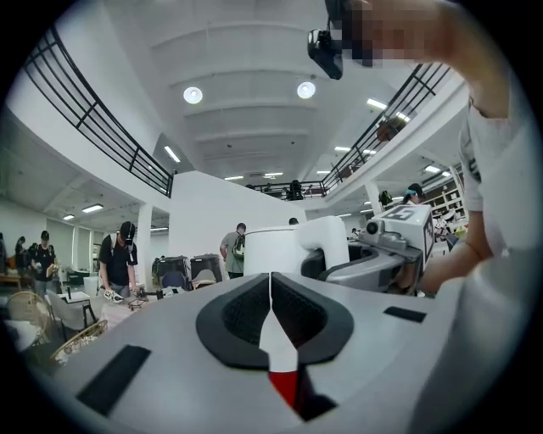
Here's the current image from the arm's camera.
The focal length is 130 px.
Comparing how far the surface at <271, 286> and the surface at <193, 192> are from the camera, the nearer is the surface at <271, 286>.
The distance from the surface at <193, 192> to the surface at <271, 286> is 3.70 meters.
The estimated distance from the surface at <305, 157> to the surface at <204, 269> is 5.98 meters.
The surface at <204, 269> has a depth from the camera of 2.18 meters.
